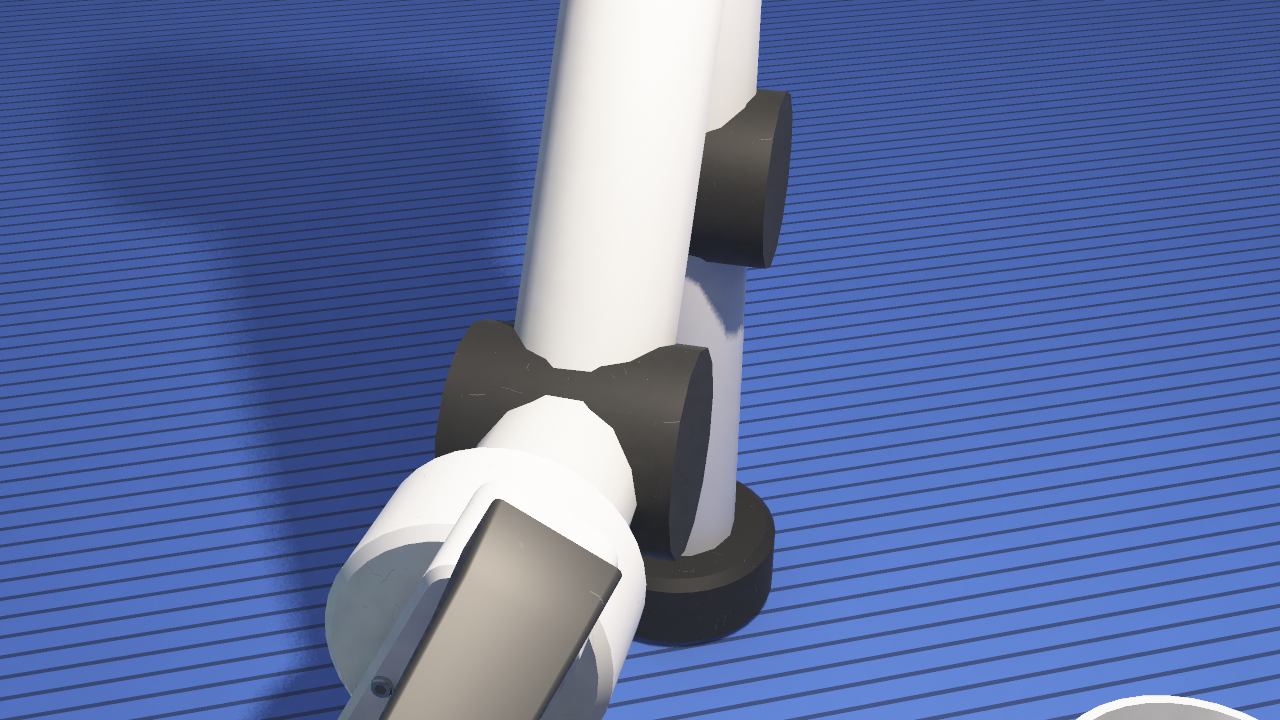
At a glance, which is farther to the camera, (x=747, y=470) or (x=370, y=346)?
(x=370, y=346)

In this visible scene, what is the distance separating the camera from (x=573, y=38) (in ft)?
1.45

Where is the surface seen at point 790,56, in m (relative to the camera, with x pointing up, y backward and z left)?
(0.236, -1.178, -0.117)

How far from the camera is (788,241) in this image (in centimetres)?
92.6

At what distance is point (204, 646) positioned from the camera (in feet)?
2.06

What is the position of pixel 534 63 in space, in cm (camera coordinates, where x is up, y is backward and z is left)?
(22.8, -116.4, 8.1)

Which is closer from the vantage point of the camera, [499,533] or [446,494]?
[499,533]

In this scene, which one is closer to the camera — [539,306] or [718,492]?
[539,306]

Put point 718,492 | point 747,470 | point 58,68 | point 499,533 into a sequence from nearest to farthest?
point 499,533 → point 718,492 → point 747,470 → point 58,68

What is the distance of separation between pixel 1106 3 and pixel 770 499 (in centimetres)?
75.6

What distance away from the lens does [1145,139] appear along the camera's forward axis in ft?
3.46

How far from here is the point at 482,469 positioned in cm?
37.3

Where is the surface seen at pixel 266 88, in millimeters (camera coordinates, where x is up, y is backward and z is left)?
(201, -1120, 277)

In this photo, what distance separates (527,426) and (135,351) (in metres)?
0.47

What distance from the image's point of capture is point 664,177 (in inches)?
17.36

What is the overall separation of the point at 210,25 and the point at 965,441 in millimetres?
765

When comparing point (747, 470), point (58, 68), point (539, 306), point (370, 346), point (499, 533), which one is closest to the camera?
point (499, 533)

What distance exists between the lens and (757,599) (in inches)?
25.08

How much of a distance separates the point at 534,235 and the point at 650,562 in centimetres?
21.3

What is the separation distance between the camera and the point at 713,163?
52.2cm

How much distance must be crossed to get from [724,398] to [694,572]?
77 millimetres

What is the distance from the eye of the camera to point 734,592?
0.62m

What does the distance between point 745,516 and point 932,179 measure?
425mm
